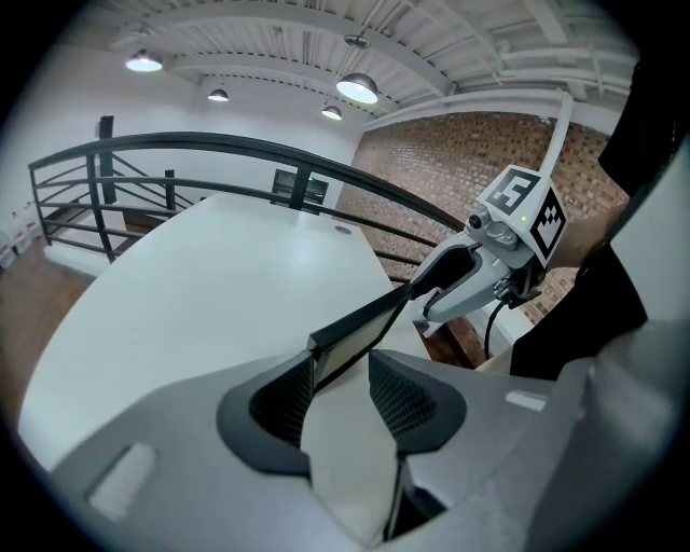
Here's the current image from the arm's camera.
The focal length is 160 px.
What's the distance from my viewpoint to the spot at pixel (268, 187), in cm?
About 439 centimetres.
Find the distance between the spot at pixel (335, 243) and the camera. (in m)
About 0.48 metres.
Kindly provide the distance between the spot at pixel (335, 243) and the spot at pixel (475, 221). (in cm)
About 37 centimetres.
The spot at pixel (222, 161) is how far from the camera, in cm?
About 349 centimetres.
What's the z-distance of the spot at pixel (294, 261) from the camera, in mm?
About 341 millimetres.
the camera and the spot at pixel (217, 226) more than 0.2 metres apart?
Yes.
